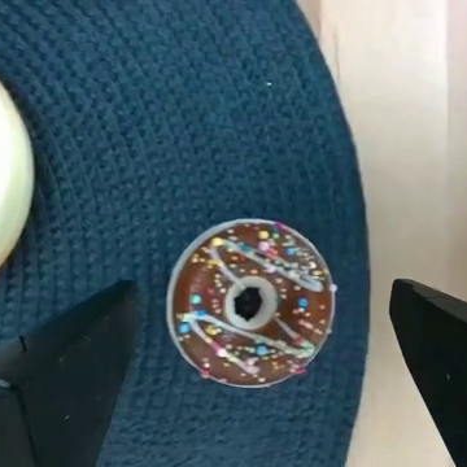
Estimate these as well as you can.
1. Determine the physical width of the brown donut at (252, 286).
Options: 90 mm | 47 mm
47 mm
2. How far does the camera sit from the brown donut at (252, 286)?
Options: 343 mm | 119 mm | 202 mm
119 mm
